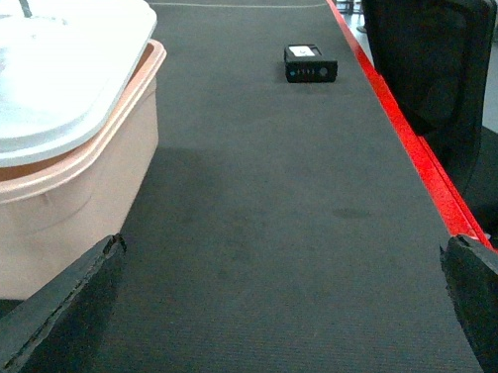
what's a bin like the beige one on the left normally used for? It's normally used for holding or storing things.
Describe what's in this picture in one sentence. A dark tabletop with a beige bin with a white top on the left, a small black box near the back, a red strip along the right edge, and dark gripper fingers in the lower corners.
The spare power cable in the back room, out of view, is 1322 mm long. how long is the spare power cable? The spare power cable is 1322 mm long.
How far past the fingertips, in the pointing direction, is the box at pixel (40,207)? About 13.0 cm along the axis.
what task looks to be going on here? Not clear; the gripper is open over a table and isn't holding anything.
